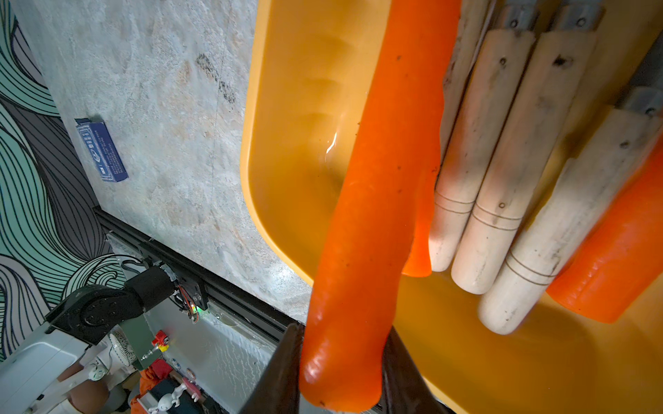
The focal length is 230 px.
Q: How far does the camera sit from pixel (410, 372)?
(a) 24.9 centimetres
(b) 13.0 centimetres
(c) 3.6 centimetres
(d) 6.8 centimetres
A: d
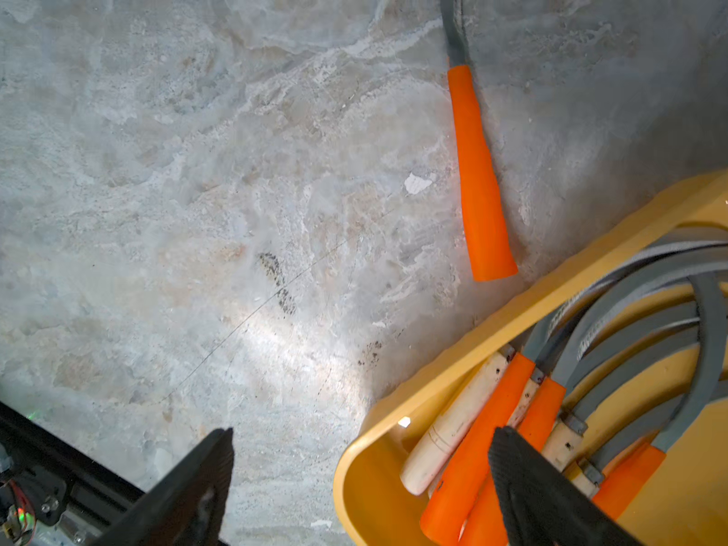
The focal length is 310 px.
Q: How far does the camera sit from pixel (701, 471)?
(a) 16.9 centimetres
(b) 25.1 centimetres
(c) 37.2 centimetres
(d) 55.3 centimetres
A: b
